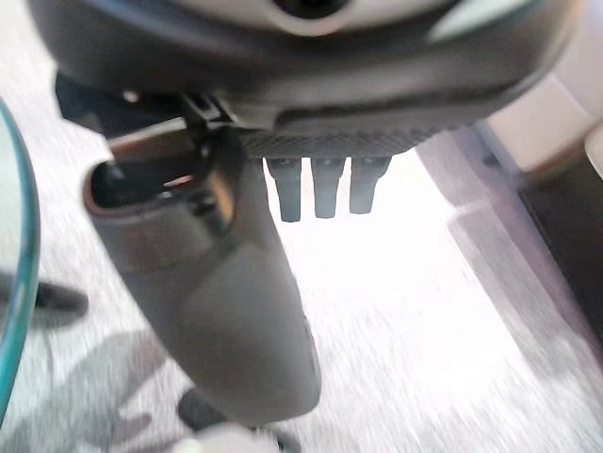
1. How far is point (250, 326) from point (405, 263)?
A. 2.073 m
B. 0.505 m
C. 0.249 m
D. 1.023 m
B. 0.505 m
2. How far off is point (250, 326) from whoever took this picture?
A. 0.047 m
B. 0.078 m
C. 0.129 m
B. 0.078 m
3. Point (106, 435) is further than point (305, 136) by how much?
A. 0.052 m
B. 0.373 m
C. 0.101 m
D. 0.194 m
B. 0.373 m
